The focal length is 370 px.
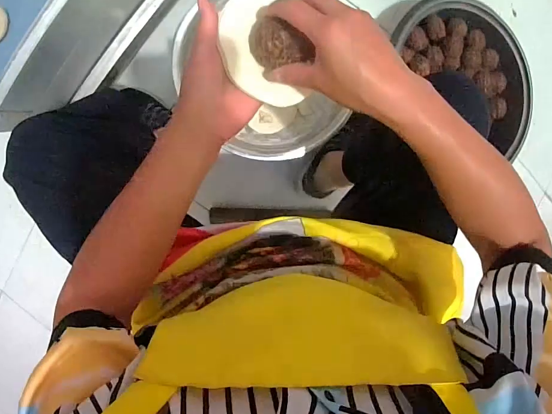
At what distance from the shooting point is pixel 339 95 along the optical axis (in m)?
0.28

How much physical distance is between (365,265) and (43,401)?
0.36m

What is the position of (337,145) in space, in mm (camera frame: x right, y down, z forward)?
(135, -130, 783)

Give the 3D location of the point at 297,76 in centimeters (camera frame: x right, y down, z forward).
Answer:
(2.0, -10.8, 29.4)

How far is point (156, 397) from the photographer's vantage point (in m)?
0.21

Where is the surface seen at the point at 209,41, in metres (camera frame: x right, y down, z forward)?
(-0.054, -0.138, 0.282)

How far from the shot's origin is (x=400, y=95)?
10.63 inches

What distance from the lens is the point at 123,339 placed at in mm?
268

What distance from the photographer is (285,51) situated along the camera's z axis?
0.975ft

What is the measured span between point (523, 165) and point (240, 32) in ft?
3.32

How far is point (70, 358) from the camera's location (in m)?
0.23

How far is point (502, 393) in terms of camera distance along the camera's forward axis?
0.620 ft

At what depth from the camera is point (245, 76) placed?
0.33 metres

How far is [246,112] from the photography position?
339 millimetres
